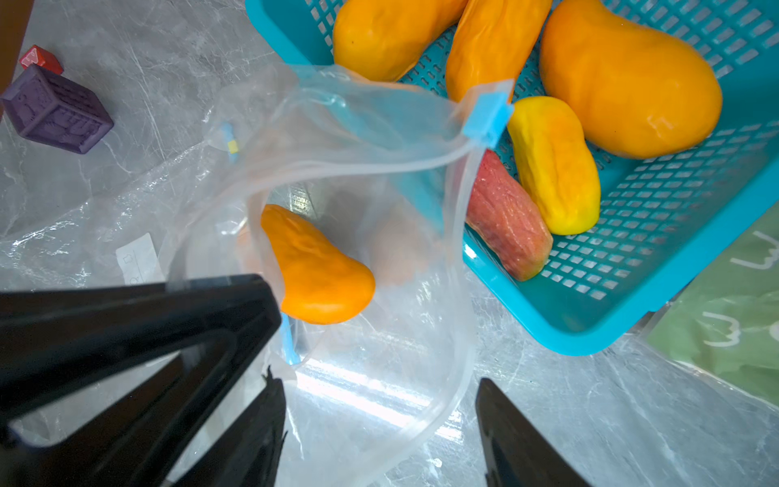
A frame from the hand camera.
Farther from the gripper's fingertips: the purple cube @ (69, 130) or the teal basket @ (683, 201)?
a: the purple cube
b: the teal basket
a
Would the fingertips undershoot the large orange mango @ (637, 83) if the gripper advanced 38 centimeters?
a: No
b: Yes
a
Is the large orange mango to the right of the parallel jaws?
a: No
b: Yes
b
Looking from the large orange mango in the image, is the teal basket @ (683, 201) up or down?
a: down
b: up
a
